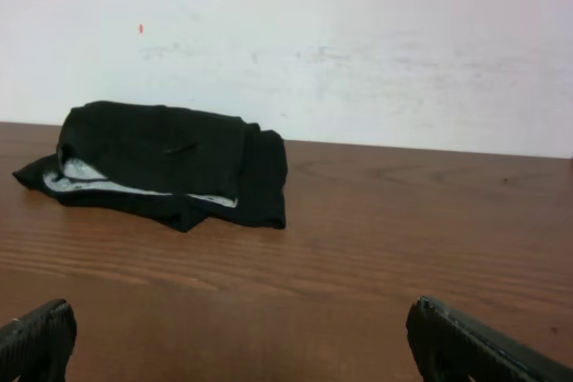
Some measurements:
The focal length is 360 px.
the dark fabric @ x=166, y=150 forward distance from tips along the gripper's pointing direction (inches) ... 15.1
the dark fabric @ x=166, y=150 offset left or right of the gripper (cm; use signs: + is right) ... -10.5
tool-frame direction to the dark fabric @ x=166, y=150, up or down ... down
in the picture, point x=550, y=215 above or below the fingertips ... above
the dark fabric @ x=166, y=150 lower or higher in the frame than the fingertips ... higher
